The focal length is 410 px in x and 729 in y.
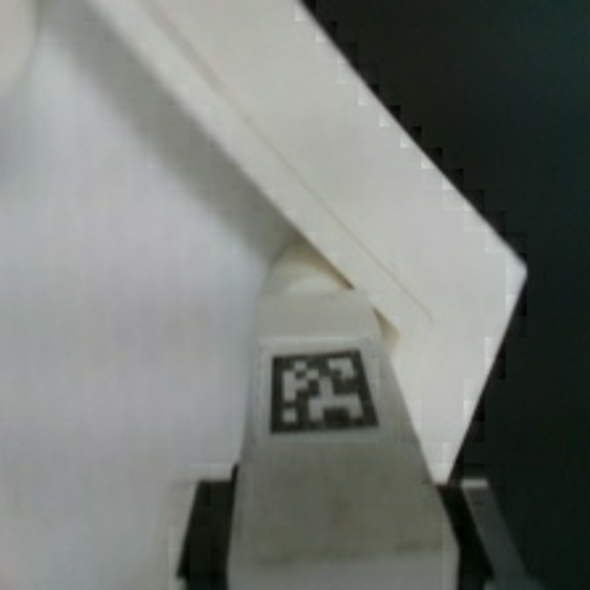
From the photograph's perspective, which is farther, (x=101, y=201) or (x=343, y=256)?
(x=101, y=201)

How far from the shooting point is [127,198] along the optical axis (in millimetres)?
137

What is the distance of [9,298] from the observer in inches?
5.51

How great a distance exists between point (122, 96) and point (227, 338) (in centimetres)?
5.5

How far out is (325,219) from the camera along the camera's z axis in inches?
4.47

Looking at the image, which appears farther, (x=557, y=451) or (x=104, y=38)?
(x=557, y=451)

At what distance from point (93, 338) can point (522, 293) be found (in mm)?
151

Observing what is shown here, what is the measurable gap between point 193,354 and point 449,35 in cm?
10.4

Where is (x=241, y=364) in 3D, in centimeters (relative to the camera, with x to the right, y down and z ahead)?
(-2.1, 1.5, 14.7)

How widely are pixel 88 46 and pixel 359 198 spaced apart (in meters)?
0.088

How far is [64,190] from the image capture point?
136mm

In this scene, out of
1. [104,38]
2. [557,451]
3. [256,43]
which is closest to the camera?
[256,43]

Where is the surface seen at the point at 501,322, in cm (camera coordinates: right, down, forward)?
(5.9, 0.5, 12.1)

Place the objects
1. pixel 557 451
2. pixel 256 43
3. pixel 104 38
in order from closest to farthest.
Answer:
pixel 256 43, pixel 104 38, pixel 557 451

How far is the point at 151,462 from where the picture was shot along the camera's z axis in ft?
0.495

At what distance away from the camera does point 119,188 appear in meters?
0.136

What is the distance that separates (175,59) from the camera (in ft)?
0.346

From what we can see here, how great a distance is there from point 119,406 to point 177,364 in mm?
22

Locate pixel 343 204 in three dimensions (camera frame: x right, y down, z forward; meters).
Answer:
(0.012, -0.013, 0.113)

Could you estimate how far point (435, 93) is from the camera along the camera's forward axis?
0.453 ft

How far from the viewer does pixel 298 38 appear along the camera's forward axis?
10.6 cm

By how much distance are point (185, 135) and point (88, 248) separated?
39 millimetres

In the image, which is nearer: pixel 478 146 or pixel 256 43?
pixel 256 43
